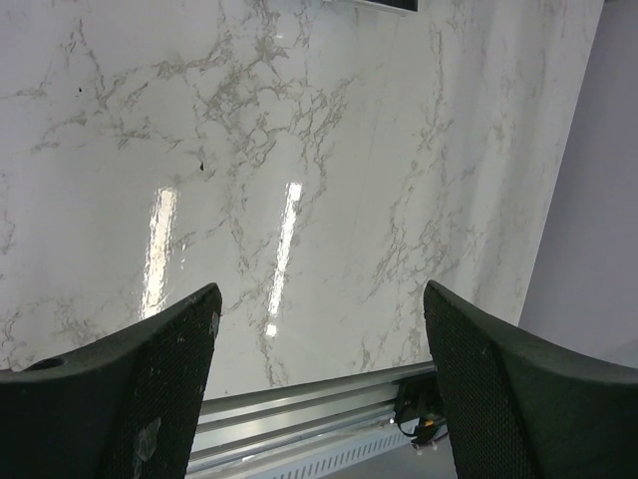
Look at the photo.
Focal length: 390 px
**Guess how far the spot at (537, 35) is from the lens. [inches]**
24.1

**How far is the spot at (427, 102) from where the picture was taken? [inches]**
19.1

**Does the spot at (291, 145) appear deeper in the image than the spot at (497, 167)?**
no

**How distant is the spot at (291, 145) from the spot at (136, 442)? [inches]**
12.8

**Measure how far the spot at (81, 188) and the spot at (276, 114) are from each other. [inches]**
6.9

**Camera distance of the spot at (276, 114)? [inches]**
14.3

